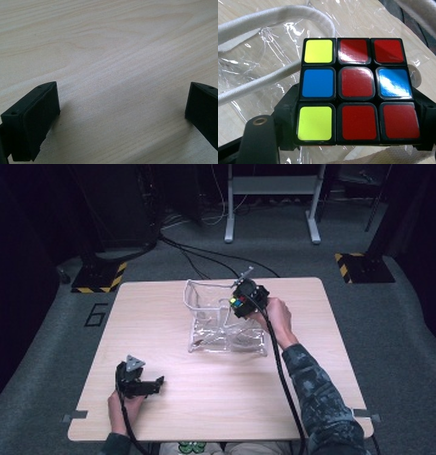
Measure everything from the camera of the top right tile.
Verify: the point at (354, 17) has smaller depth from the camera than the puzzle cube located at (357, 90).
no
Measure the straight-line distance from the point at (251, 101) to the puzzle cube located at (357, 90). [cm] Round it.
around 19 centimeters
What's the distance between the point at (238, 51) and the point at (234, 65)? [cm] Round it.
around 2 centimeters
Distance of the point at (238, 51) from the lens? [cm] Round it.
around 23 centimeters
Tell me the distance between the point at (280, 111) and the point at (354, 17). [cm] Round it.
around 27 centimeters
